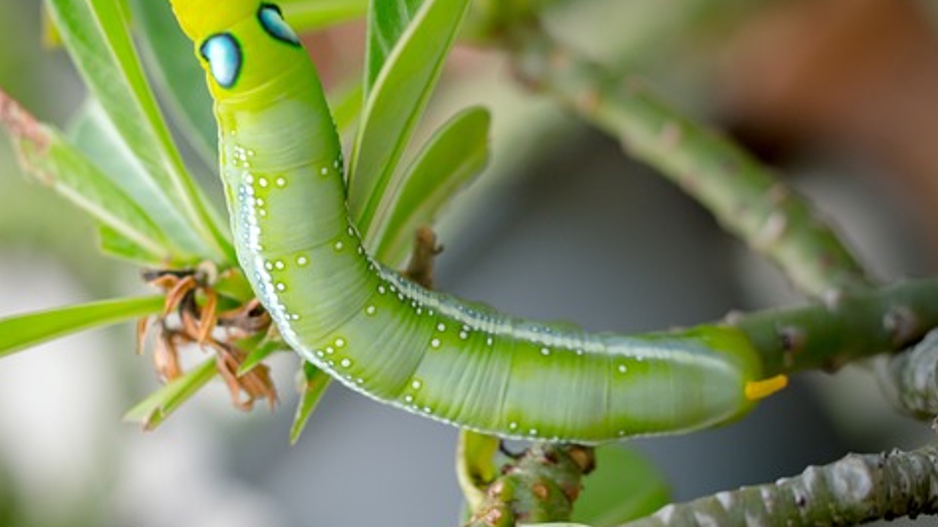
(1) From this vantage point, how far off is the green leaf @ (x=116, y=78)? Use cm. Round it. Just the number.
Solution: 16
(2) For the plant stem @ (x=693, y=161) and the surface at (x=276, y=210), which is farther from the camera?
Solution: plant stem @ (x=693, y=161)
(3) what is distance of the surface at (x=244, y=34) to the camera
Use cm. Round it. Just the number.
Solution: 13
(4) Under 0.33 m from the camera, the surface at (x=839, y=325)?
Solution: yes
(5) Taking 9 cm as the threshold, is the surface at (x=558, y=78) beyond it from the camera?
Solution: yes
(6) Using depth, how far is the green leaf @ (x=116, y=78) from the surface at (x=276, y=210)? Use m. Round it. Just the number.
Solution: 0.03
